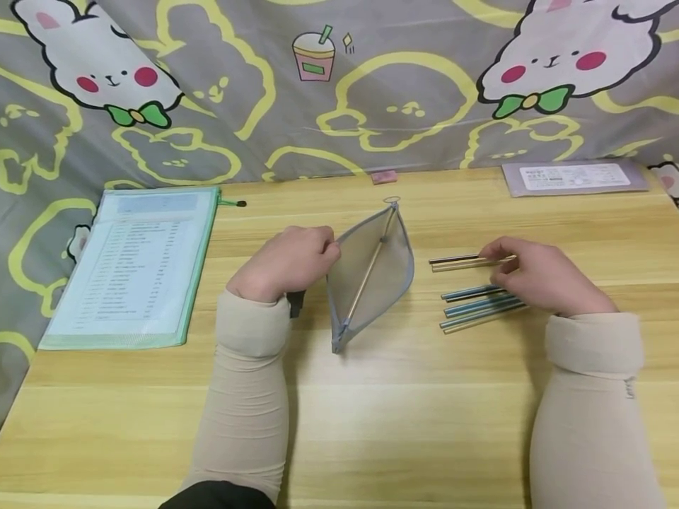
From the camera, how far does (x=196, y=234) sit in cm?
57.6

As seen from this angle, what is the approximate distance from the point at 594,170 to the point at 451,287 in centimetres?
36.1

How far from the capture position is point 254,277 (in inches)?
12.51

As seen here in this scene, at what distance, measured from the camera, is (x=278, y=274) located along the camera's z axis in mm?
320

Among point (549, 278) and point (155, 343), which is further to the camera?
point (155, 343)

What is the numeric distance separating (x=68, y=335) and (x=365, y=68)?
60.6 cm

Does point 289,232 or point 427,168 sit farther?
point 427,168

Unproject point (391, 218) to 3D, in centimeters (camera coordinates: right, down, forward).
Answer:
(7.6, -5.9, 48.6)

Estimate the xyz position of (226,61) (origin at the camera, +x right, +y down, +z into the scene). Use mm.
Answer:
(-146, -277, 422)

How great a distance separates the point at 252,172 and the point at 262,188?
0.037 m

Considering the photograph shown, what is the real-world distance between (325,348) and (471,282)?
0.791 feet

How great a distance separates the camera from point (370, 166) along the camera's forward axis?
0.606 m

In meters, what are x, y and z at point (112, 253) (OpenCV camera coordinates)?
(-0.399, -0.003, 0.567)

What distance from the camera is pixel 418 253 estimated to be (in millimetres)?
523

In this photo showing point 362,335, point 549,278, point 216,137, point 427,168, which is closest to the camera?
point 549,278

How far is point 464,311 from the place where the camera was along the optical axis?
1.551ft

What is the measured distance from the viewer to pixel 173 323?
489mm

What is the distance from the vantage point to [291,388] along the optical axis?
1.439ft

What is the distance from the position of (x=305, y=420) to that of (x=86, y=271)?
0.462 meters

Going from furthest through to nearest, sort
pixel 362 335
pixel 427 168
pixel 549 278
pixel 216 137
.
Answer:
pixel 427 168, pixel 216 137, pixel 362 335, pixel 549 278

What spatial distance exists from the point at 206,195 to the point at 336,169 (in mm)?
252

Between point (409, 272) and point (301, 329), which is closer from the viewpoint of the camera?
point (409, 272)

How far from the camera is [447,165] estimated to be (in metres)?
0.607
